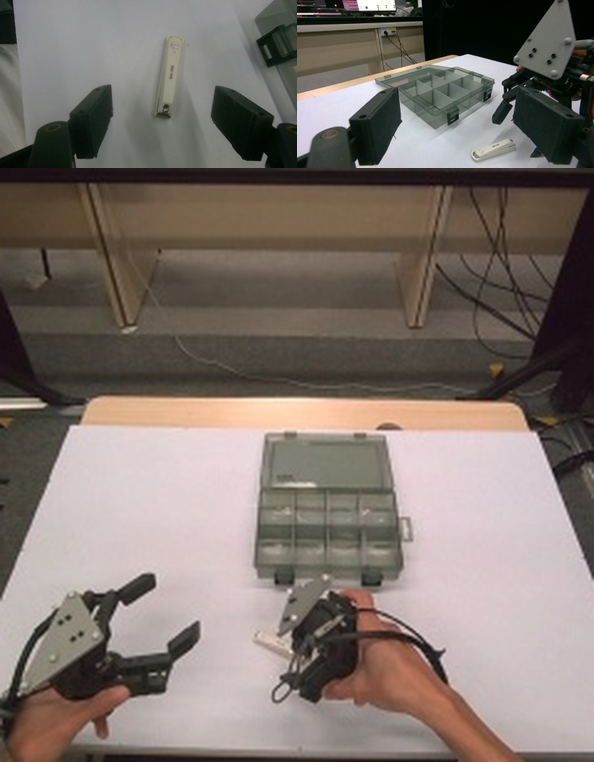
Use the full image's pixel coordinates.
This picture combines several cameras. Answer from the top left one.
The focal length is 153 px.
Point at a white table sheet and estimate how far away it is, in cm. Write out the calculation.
Location: (87, 45)
Endpoints: (22, 84), (282, 84)
Apparent size = 282 - 22 = 260 px
Actual size ≈ 21.9 cm
Depth = focal length * actual size / apparent size = 153 * 21.9 / 260 = 12.9 cm
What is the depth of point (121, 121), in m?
0.12
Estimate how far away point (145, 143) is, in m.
0.12
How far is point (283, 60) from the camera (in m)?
0.12
